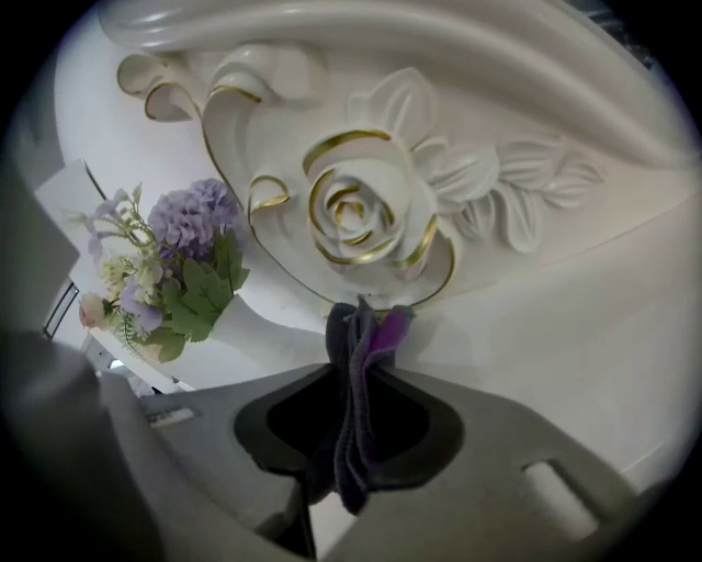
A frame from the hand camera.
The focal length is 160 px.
**Question:** what's the real distance the spot at (214, 295) to the spot at (212, 328)
**Answer:** About 0.033 m.

**Question:** Where in the image can you see a rose carving? Not visible? Then just say "missing".
**Answer:** (357, 214)

